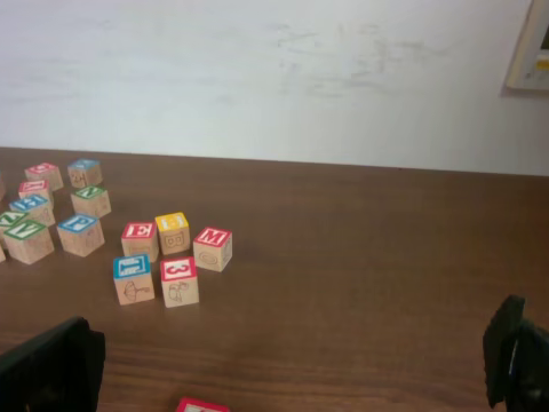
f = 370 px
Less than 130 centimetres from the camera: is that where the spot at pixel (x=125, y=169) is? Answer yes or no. yes
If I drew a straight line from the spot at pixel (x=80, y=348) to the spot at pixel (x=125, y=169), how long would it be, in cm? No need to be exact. 53 centimetres
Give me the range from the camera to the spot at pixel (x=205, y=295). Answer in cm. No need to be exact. 34 centimetres
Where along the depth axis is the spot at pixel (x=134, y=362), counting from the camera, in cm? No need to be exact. 28 centimetres
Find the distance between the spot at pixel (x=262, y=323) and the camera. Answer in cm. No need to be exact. 32 centimetres
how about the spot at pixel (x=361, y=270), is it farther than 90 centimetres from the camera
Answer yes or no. no
